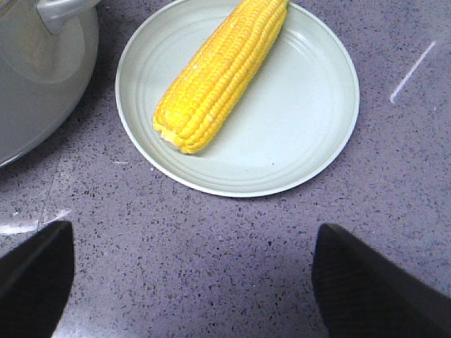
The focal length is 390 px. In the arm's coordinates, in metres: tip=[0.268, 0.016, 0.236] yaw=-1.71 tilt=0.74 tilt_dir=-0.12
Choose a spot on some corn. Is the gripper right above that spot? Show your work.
Corn: at (193, 108)
Going straight down, the gripper lands at: (197, 283)
Gap right in the picture ≈ -0.005 m
Gap up in the picture ≈ 0.120 m
Picture right, in the arm's axes = (cos(yaw), sin(yaw)) = (cos(-1.71), sin(-1.71)) = (-0.139, -0.990)
Picture up, in the arm's axes = (-sin(yaw), cos(yaw)) = (0.990, -0.139)
Move = gap right × picture right + gap up × picture up = -0.005 × (-0.139, -0.990) + 0.120 × (0.990, -0.139) = (0.119, -0.012) m
New position = tip + move = (0.268, 0.016) + (0.119, -0.012) = (0.387, 0.004) m
Length of the move = √(0.119² + (-0.012)²) = 0.120 m
Lined up (within 0.02 m)? 0.120 ≥ 0.02, so no
